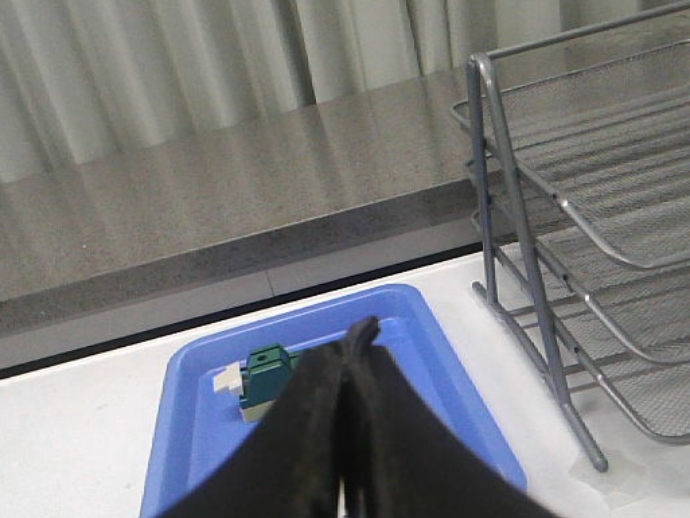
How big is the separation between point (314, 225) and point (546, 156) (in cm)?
27.6

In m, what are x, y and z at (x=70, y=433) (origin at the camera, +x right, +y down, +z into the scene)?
(-0.261, 0.166, 0.637)

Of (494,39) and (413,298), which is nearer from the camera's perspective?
(413,298)

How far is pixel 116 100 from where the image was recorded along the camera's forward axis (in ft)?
3.792

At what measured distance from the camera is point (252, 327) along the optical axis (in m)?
0.677

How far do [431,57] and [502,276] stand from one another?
597 mm

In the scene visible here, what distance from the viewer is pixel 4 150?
1.184 meters

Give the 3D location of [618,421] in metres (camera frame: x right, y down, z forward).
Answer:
(0.200, 0.119, 0.492)

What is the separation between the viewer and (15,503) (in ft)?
1.865

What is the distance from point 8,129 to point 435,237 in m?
0.845

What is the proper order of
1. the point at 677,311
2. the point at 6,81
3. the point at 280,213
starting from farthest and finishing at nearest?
the point at 6,81
the point at 280,213
the point at 677,311

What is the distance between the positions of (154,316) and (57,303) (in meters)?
0.104

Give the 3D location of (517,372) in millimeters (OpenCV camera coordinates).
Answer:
(146, 96, 567)

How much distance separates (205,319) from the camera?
77.1 centimetres

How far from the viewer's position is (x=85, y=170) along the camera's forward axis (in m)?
1.167

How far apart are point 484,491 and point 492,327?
22.50 inches

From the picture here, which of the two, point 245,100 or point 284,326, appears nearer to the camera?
point 284,326

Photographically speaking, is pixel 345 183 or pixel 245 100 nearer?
pixel 345 183

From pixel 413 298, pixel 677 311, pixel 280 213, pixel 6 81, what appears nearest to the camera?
pixel 677 311

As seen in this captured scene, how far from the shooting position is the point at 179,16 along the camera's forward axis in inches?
43.17

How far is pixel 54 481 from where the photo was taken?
0.583 m

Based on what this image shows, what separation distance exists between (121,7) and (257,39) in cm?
22.5

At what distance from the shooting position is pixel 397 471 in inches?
3.07
